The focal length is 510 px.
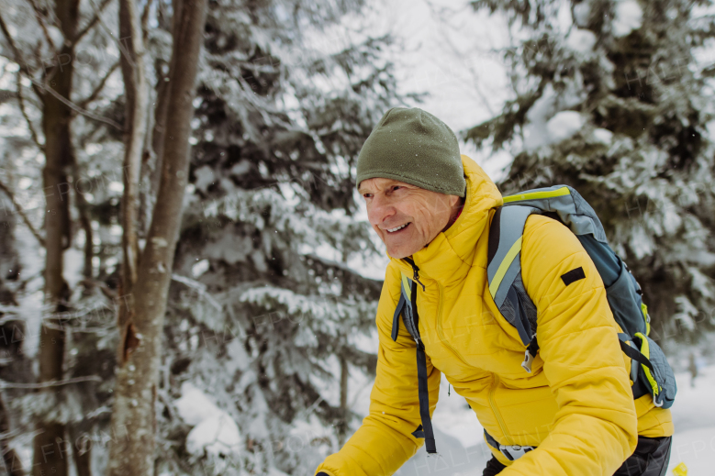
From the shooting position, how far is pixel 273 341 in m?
7.06

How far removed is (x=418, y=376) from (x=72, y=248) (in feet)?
25.7

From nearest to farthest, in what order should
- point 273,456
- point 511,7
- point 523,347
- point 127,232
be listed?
point 523,347 < point 127,232 < point 273,456 < point 511,7

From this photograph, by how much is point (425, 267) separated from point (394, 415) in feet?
2.04

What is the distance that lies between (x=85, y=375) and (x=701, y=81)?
31.2 feet

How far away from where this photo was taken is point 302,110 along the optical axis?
24.8 ft

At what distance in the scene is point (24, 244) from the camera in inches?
379

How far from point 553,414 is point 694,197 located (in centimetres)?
585

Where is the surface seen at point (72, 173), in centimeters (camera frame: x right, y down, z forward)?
(-396, -87, 766)

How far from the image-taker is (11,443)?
22.9 feet

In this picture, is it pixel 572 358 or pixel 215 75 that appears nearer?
pixel 572 358

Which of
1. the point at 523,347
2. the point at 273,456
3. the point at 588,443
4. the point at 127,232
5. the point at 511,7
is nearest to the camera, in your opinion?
the point at 588,443

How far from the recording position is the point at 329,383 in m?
7.92

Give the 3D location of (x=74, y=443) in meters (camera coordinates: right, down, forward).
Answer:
(-4.04, 2.99, 7.54)

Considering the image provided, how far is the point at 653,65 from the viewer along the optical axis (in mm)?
7314

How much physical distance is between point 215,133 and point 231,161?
17.5 inches

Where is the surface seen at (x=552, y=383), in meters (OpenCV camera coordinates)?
(0.53, 0.40, 1.30)

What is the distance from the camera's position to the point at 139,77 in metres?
4.44

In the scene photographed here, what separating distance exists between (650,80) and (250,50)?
580cm

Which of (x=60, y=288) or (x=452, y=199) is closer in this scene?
(x=452, y=199)

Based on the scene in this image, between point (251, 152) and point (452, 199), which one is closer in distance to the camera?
point (452, 199)

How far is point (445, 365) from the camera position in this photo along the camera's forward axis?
1.70 m

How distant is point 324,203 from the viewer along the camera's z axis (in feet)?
25.9
